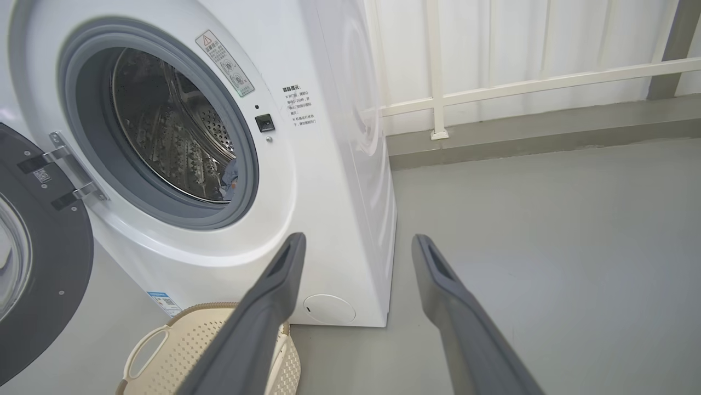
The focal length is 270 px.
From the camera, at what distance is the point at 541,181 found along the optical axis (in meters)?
0.860

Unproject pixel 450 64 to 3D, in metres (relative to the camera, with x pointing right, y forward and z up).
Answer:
(0.374, 1.003, 0.491)

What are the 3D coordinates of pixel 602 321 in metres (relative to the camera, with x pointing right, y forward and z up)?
(0.445, 0.458, -0.222)

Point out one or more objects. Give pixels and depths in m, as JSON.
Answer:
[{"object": "white washing machine", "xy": [328, 181], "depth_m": 0.359}, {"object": "low ledge", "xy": [548, 131], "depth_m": 0.997}, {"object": "cream basket", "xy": [165, 351], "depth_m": 0.499}, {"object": "clothes", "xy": [229, 175], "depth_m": 0.662}]

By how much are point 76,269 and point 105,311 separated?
18.12 inches

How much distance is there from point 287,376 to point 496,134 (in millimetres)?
1069

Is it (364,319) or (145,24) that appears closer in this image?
(145,24)

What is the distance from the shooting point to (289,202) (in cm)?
40.8

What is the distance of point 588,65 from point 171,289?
1472 mm

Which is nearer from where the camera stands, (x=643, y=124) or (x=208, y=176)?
(x=208, y=176)

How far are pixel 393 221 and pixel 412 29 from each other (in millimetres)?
689

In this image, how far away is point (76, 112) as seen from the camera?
389 millimetres

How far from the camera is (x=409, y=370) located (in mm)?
469

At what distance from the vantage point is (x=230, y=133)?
0.362 m

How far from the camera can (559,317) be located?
0.484m

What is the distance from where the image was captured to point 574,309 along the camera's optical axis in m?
0.489

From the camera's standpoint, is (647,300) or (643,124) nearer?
(647,300)

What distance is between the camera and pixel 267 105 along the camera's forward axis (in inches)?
13.17
